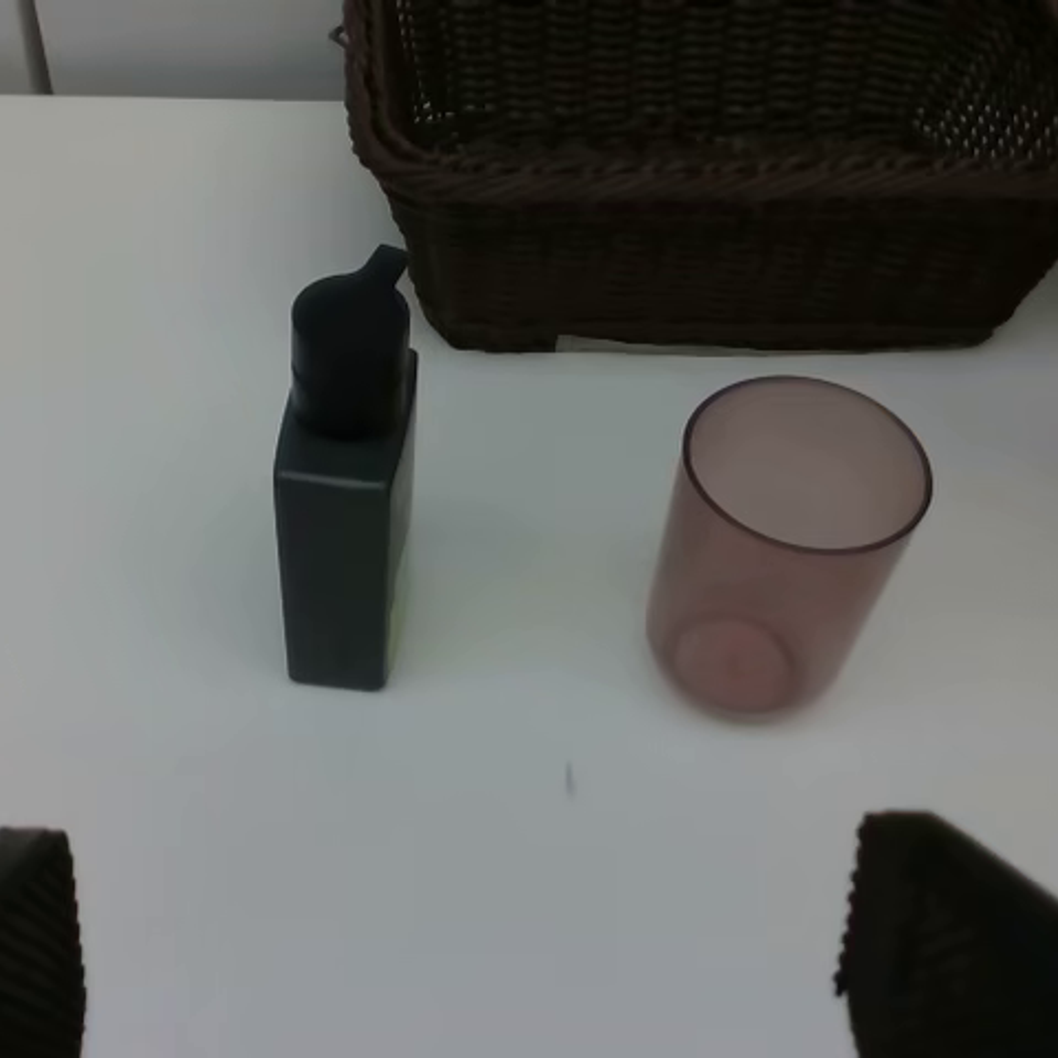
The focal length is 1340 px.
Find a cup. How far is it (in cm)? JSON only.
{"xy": [787, 549], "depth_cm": 35.9}
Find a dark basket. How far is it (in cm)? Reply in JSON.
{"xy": [724, 210], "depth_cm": 47.7}
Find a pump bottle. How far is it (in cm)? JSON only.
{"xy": [344, 519], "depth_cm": 37.2}
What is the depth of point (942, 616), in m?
0.47
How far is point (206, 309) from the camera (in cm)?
56.4
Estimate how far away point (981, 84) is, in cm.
59.2
